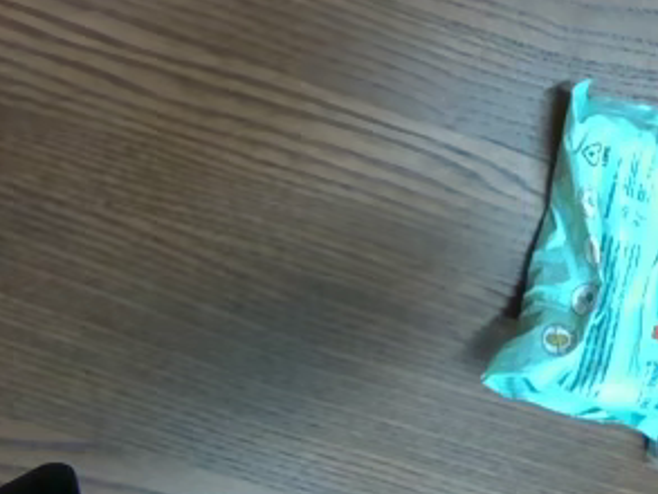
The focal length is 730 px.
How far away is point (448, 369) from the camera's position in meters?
0.295

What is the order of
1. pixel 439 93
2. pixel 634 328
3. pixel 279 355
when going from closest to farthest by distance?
pixel 634 328 < pixel 439 93 < pixel 279 355

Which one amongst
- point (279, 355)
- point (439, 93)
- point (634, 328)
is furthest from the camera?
point (279, 355)

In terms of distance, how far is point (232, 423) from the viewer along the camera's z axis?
306 mm

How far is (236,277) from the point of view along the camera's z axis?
297 millimetres

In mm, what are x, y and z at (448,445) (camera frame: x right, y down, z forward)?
(50, 83, 300)

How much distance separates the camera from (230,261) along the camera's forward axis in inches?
11.68

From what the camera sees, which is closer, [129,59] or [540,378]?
[540,378]

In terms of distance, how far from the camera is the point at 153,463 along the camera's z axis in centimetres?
31.1

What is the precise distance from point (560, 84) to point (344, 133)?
3.40 inches

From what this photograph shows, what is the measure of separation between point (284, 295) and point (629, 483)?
167 millimetres

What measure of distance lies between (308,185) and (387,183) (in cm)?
3.1

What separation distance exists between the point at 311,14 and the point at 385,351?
0.134 meters

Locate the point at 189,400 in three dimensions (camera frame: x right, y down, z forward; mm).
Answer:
(-55, 62, 306)

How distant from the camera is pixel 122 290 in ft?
0.991

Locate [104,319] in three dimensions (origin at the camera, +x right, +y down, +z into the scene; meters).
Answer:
(-0.087, 0.029, 0.304)

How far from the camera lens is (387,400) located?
0.299 meters

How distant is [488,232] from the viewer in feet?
0.938

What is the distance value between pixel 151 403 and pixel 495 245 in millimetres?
152

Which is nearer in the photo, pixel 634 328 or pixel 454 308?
pixel 634 328

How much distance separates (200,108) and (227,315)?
0.081 m

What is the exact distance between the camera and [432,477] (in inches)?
11.91

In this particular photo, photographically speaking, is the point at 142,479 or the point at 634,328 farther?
the point at 142,479
